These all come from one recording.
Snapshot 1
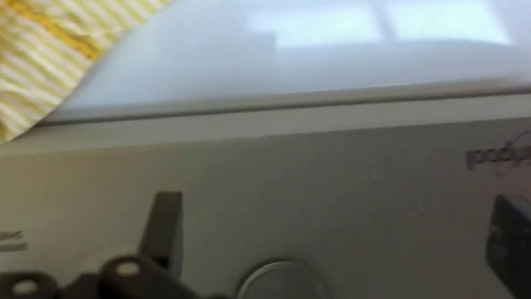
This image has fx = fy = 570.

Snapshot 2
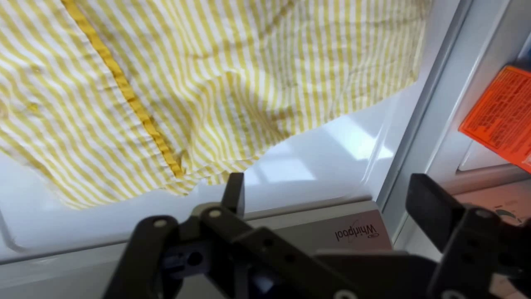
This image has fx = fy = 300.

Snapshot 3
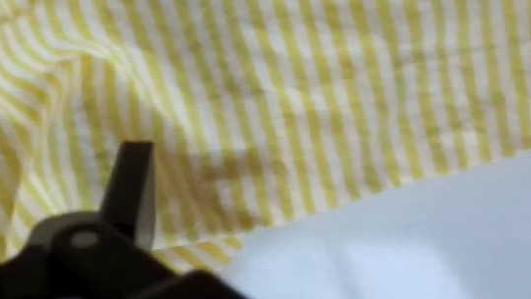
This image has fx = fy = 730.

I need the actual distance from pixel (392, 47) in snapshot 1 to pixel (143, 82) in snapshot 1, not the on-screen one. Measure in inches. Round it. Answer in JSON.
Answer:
{"answer_in": 6}
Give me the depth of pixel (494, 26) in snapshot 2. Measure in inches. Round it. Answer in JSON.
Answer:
{"answer_in": 14}
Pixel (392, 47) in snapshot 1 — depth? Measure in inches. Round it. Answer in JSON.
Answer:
{"answer_in": 13}
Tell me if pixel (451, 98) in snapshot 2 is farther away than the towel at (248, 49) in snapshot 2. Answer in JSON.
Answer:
{"answer": true}
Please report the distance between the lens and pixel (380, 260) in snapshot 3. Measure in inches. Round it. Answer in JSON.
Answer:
{"answer_in": 12}
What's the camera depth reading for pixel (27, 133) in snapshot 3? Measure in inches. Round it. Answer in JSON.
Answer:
{"answer_in": 10}
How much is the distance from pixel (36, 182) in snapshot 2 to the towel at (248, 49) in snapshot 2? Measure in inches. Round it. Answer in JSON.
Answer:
{"answer_in": 8}
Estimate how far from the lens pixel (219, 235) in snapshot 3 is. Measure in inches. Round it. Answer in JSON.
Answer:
{"answer_in": 10}
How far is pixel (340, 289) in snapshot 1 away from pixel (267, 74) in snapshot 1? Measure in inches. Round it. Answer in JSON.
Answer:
{"answer_in": 5}
